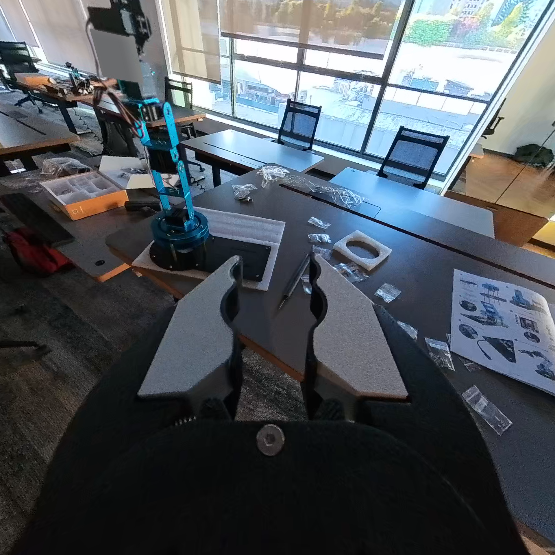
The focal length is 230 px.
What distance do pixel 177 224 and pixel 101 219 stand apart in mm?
1017

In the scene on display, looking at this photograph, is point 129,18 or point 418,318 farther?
point 418,318

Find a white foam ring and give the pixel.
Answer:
[362, 249]

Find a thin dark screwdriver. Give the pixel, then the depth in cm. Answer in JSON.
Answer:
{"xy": [294, 280], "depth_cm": 52.3}

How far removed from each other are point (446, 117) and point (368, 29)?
1.377m

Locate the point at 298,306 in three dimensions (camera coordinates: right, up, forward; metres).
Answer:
(0.044, -0.061, 0.489)

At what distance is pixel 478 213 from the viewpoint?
1780 millimetres

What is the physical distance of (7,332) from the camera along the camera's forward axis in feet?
4.797

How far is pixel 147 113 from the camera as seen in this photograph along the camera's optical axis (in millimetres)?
349

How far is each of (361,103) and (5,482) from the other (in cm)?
455.1

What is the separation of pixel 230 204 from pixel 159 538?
2.554 feet

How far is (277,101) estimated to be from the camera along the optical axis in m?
3.736

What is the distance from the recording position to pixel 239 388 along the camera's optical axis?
3.843 feet

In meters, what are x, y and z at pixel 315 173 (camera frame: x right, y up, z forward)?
(0.607, 1.676, 3.746)

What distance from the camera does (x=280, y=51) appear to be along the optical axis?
3314mm

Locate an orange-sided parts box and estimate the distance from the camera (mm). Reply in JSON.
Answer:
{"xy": [87, 195], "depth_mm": 1230}

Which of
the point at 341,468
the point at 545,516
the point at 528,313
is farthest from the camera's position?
the point at 528,313

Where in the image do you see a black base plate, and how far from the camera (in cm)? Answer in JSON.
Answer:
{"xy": [253, 254], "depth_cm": 57.6}

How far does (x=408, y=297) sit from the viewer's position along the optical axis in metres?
0.536

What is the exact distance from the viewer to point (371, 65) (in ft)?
9.491

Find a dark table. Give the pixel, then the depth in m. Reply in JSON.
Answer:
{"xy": [420, 276], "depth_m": 0.594}

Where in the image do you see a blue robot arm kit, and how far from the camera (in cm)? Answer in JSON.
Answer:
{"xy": [177, 210], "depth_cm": 50.6}

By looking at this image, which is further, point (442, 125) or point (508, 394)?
point (442, 125)
